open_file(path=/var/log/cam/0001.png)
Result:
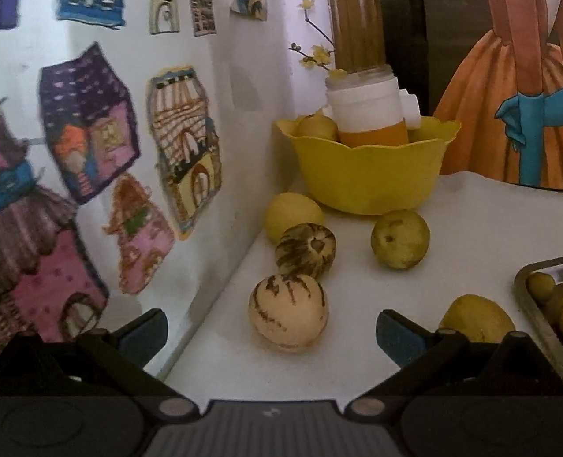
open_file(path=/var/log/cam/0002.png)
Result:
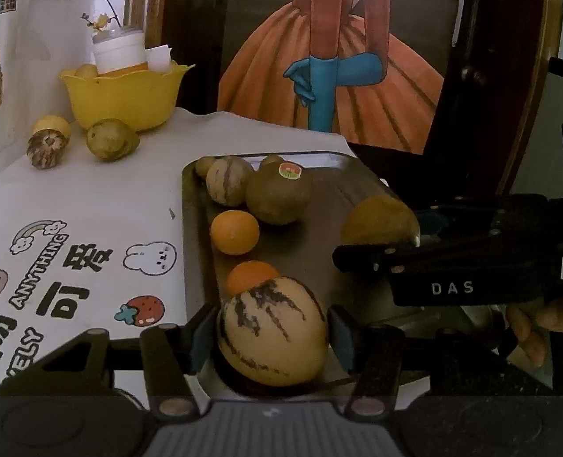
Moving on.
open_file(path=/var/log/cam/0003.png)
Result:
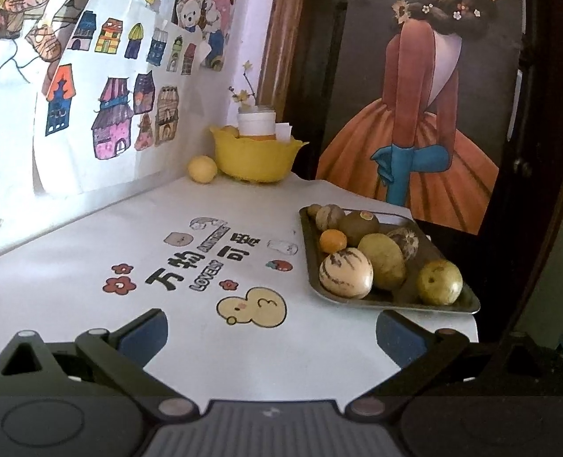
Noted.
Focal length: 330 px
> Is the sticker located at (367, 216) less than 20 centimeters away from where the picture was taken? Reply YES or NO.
NO
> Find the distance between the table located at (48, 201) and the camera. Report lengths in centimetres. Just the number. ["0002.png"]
26.4
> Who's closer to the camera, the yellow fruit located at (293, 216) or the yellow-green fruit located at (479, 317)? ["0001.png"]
yellow-green fruit
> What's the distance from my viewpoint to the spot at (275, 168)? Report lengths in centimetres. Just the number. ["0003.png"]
67.2
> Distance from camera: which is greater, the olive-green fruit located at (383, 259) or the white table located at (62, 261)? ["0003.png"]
olive-green fruit
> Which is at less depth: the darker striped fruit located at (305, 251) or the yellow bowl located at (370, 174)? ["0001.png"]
darker striped fruit
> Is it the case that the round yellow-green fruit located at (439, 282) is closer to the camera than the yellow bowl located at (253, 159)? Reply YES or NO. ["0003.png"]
YES
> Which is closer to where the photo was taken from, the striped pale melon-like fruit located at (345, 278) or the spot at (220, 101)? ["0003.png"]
striped pale melon-like fruit located at (345, 278)
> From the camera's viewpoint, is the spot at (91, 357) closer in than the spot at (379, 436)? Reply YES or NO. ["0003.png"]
NO
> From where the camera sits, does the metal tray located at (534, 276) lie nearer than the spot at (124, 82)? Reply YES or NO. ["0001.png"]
NO
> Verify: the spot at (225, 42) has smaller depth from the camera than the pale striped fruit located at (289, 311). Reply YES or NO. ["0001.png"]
NO
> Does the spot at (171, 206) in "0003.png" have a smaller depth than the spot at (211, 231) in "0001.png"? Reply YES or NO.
NO
